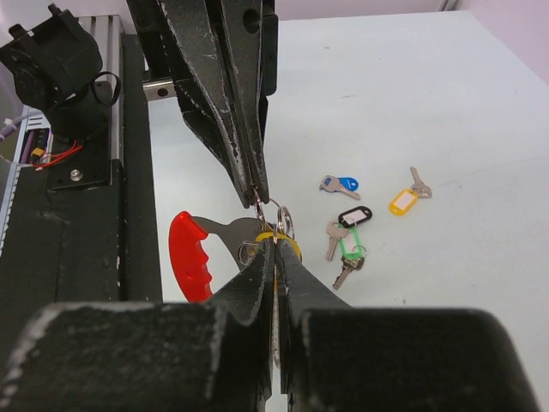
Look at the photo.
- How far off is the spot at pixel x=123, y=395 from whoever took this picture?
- 1.2 in
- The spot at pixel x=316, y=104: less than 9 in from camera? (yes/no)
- no
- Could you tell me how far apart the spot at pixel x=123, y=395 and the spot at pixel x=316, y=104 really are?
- 20.7 in
